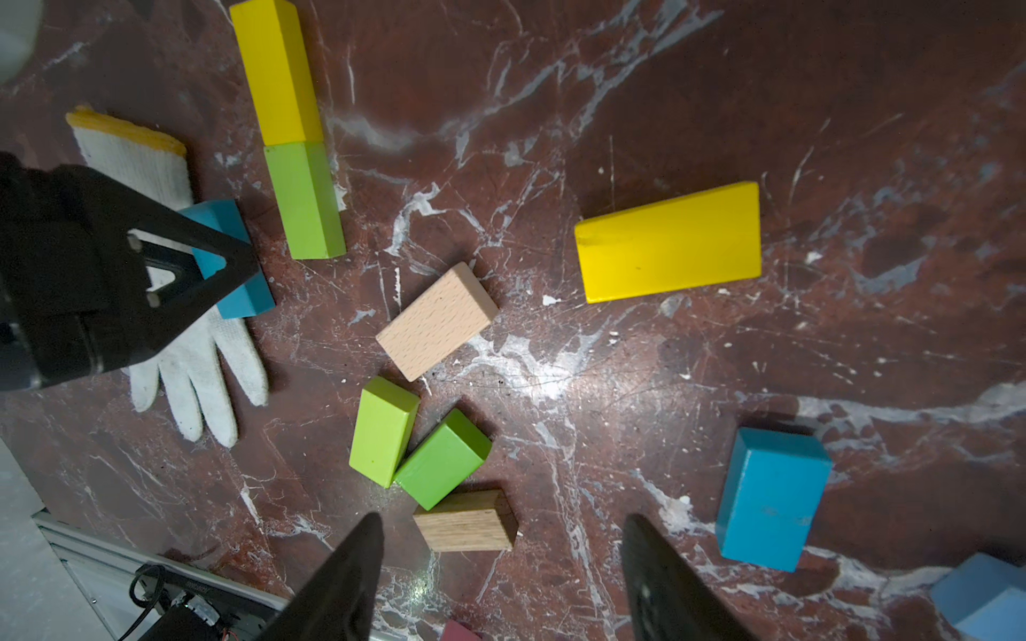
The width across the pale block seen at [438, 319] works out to one inch.
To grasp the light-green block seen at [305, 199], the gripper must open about one inch.
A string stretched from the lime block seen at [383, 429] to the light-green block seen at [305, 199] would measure five inches.
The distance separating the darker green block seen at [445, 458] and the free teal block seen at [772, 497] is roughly six inches.
